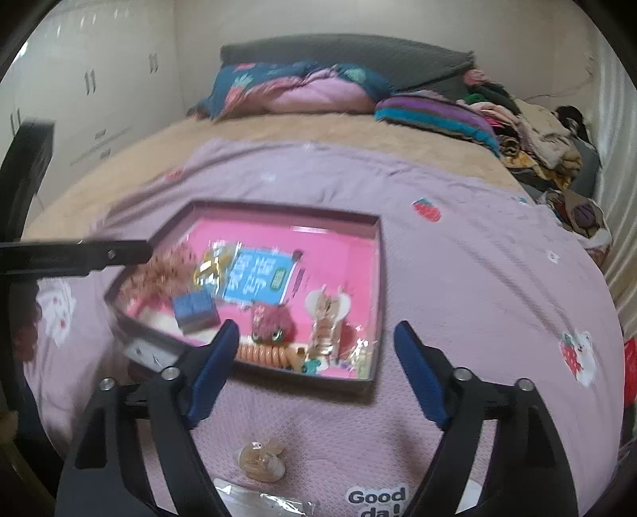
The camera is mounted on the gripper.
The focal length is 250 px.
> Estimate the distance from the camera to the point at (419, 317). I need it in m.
Approximately 0.239 m.
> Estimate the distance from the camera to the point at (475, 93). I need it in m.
Approximately 1.112 m.
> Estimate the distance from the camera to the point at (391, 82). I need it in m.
Approximately 1.421 m.
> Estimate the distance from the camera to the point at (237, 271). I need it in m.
Approximately 0.286 m.
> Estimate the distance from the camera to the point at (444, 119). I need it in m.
Approximately 0.846 m.
